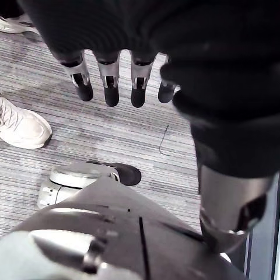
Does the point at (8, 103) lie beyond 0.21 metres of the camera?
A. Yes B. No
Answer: A
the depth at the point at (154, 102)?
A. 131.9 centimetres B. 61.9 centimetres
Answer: B
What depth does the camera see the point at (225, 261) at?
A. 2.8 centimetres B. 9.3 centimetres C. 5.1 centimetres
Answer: B
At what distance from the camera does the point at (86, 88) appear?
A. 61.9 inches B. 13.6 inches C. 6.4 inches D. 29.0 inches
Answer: C
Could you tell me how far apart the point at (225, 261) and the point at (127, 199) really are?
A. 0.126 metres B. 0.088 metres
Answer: B
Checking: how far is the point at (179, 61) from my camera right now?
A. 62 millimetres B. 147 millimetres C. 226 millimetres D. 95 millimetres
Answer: A
